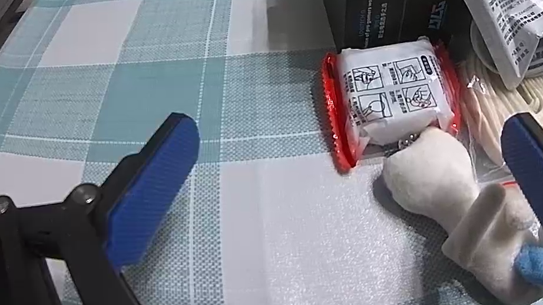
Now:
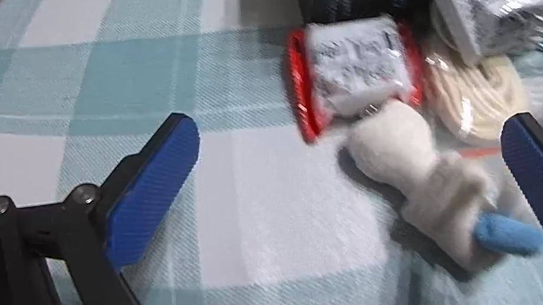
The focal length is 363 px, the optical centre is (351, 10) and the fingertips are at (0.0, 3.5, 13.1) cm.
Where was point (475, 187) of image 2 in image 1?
[518, 218]
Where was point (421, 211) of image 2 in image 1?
[459, 243]
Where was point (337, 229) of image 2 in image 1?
[370, 264]
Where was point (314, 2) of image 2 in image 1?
[346, 23]
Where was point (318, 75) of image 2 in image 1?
[352, 101]
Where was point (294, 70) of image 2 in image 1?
[327, 96]
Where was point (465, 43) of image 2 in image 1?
[505, 65]
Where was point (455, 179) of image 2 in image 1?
[497, 211]
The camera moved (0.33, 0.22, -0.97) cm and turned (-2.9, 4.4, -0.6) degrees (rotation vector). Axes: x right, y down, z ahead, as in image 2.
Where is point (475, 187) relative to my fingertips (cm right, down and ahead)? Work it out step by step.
Match in image 1: (518, 218)
Lens distortion: too large to triangulate
Depth: about 12.2 cm
Right of the camera: about 4.8 cm
Down from the camera: about 6.8 cm
Offset = (right, down, depth) - fingertips = (4.8, 6.8, 12.2) - (0.0, 3.5, 13.1) = (4.8, 3.3, -0.9) cm
Would closing now pinch that exact spot? no
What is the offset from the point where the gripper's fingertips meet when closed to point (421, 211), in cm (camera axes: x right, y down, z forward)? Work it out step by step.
Match in image 1: (459, 243)
Lens distortion: too large to triangulate
Depth: about 12.4 cm
Right of the camera: about 2.7 cm
Down from the camera: about 7.8 cm
Offset = (right, down, depth) - fingertips = (2.7, 7.8, 12.4) - (0.0, 3.5, 13.1) = (2.7, 4.3, -0.7) cm
Would closing now pinch that exact spot? no
